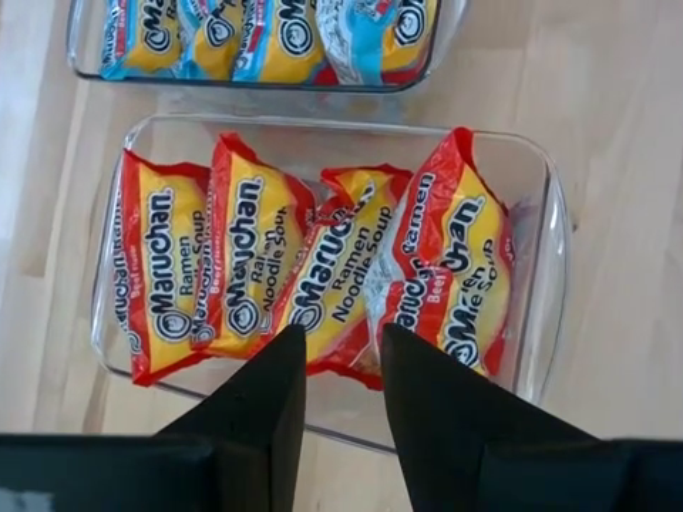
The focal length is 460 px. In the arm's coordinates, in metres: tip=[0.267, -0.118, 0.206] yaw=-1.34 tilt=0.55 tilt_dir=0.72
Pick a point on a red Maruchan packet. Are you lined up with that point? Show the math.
Red Maruchan packet: at (160, 219)
Spot straight below the gripper: (404, 327)
Offset right in the picture ≈ -0.135 m
Offset up in the picture ≈ 0.067 m
Picture right, in the arm's axes = (cos(yaw), sin(yaw)) = (cos(-1.34), sin(-1.34)) = (0.229, -0.973)
Picture up, in the arm's axes = (-sin(yaw), cos(yaw)) = (0.973, 0.229)
Move = offset right × picture right + offset up × picture up = -0.135 × (0.229, -0.973) + 0.067 × (0.973, 0.229) = (0.034, 0.147) m
Target = tip + move = (0.267, -0.118) + (0.034, 0.147) = (0.301, 0.029) m
Distance to move = √(0.034² + 0.147²) = 0.151 m
Lined up (within 0.02 m)? 0.151 ≥ 0.02, so no
